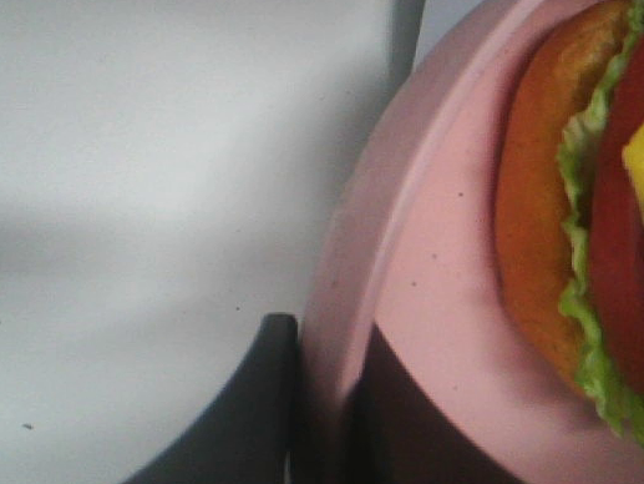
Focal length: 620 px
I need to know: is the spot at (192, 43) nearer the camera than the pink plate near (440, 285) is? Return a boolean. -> False
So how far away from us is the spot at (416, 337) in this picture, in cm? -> Approximately 14.4 centimetres
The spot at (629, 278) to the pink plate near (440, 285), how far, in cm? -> Approximately 3.9 centimetres
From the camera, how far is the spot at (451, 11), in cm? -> Approximately 17.5 centimetres
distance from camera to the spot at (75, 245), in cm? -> Approximately 16.6 centimetres
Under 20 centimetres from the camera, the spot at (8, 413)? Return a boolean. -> True
